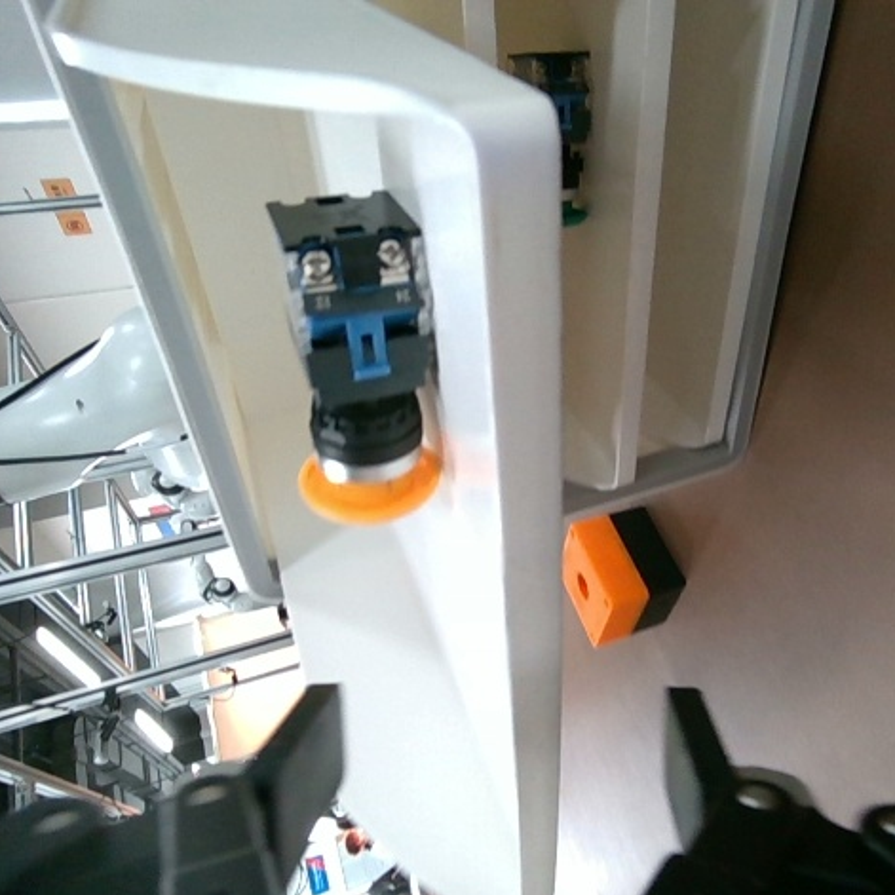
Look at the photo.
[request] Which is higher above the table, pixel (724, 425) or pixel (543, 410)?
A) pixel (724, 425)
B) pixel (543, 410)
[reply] B
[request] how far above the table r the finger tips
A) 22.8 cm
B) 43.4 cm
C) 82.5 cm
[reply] A
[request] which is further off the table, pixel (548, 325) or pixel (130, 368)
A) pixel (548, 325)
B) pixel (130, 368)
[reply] B
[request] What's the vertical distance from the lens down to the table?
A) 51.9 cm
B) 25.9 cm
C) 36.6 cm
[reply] B
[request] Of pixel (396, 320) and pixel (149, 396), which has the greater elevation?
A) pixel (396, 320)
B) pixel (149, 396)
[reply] B
